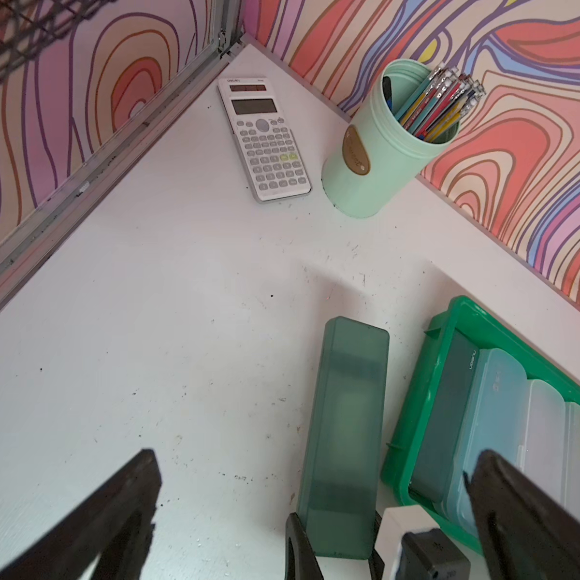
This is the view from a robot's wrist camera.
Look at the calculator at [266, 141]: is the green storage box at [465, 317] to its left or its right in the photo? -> right
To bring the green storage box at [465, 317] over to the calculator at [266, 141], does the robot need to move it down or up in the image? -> up
